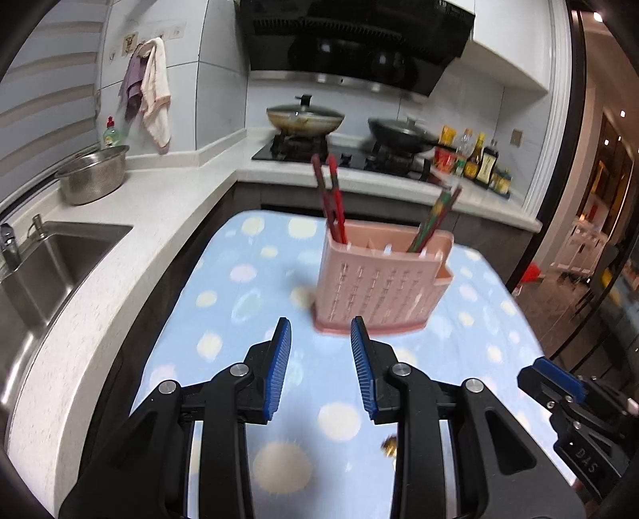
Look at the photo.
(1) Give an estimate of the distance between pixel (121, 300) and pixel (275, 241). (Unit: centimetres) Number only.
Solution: 31.8
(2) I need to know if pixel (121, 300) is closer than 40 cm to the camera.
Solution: Yes.
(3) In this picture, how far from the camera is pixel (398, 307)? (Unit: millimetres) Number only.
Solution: 311
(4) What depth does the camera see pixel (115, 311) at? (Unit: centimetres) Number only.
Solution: 22.5
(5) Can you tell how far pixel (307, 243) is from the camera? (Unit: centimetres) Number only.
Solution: 49.7
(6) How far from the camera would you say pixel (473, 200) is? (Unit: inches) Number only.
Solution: 31.3
